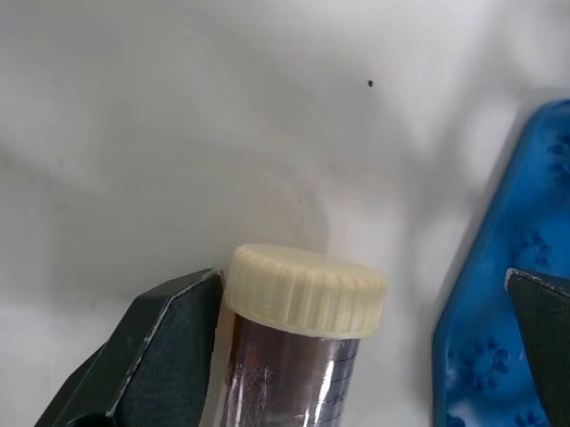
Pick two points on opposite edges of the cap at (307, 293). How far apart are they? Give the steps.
Actual span ≈ 3.5 cm
Endpoints: (225, 275), (381, 310)
Span in pixels = √((381 − 225)² + (310 − 275)²) = 160 px
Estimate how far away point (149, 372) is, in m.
0.065
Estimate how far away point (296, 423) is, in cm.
9.3
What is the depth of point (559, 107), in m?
0.131
